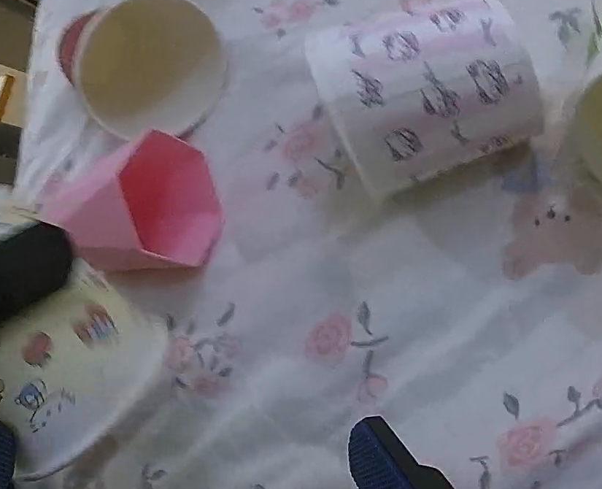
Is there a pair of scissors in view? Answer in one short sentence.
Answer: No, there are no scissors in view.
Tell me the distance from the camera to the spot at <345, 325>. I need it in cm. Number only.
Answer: 18.3
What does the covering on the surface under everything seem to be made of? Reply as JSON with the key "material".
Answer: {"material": "fabric"}
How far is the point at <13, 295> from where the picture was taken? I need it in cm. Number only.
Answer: 8.5
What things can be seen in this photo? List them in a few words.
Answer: Several cups, a pink faceted container, floral cloth, gripper fingers
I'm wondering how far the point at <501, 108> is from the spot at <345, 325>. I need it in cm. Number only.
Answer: 10.4
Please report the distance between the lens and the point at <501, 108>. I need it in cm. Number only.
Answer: 13.0
